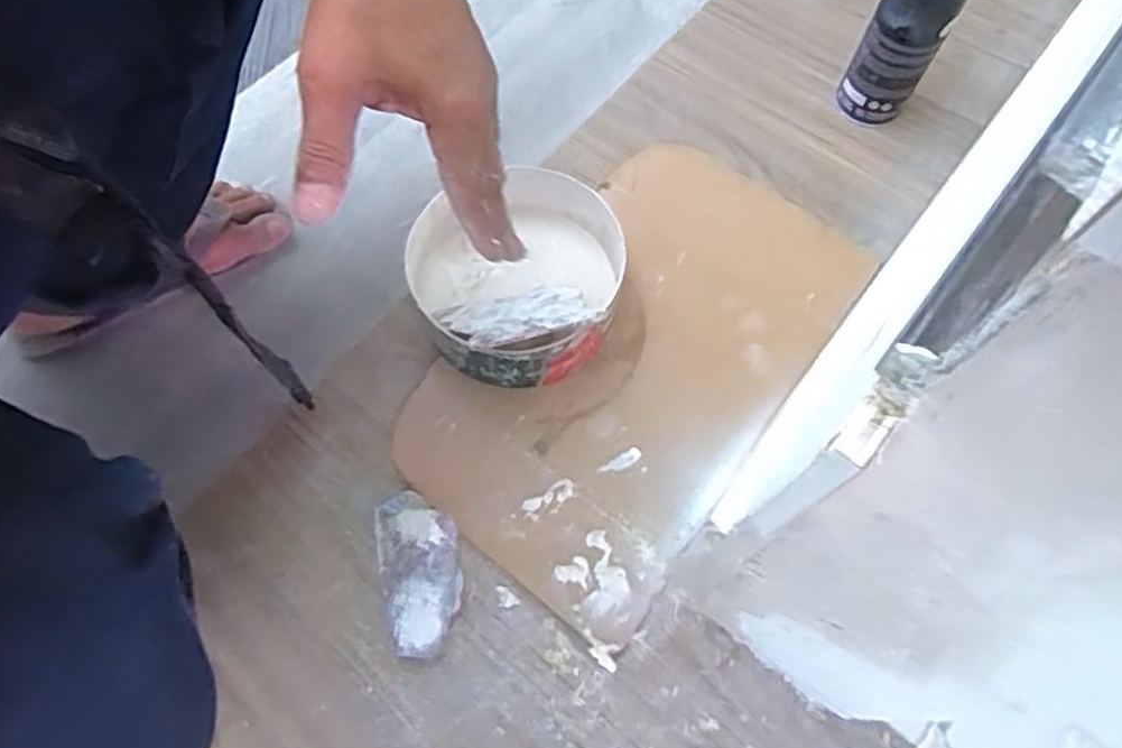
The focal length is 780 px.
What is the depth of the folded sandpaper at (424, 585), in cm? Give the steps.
Edges: (411, 490), (430, 659)
Physical span ≈ 12.7 cm
Span in the image = √((430 - 411)² + (659 - 490)²) = 170 px
Depth = focal length · physical span / span in the image = 780 · 12.7 / 170 = 58.3 cm
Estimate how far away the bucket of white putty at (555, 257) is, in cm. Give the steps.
Edges: (404, 269), (627, 269)
Physical span ≈ 18.6 cm
Span in the image = 627 - 404 = 223 px
Depth = focal length · physical span / span in the image = 780 · 18.6 / 223 = 65.1 cm
